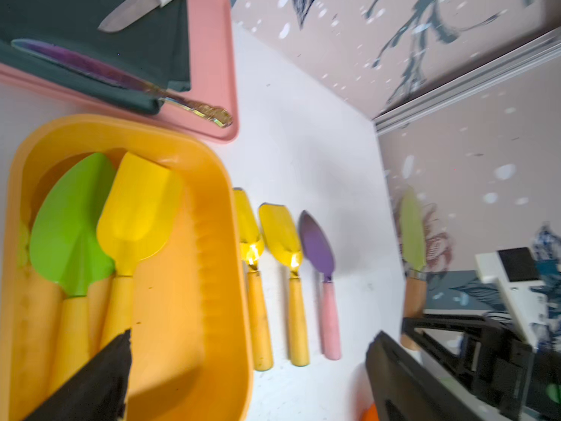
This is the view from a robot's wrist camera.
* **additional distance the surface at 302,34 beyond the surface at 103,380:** 434 mm
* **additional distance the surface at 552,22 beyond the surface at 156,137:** 379 mm
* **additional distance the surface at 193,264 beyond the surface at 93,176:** 71 mm
